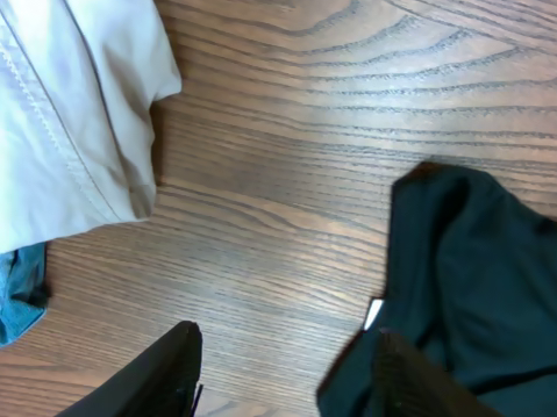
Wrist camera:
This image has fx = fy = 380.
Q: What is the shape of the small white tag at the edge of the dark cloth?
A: The small white tag appears to be roughly rectangular.
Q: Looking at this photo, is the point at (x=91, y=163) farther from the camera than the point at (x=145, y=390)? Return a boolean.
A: true
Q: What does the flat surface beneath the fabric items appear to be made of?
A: The surface appears to be made of wood, or a material with a wood-grain finish.
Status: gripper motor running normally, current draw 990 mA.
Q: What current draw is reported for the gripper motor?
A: 990 mA
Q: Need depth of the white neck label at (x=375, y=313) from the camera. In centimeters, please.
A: 25.6 centimeters
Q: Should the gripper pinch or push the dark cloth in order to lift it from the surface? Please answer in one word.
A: Pinch
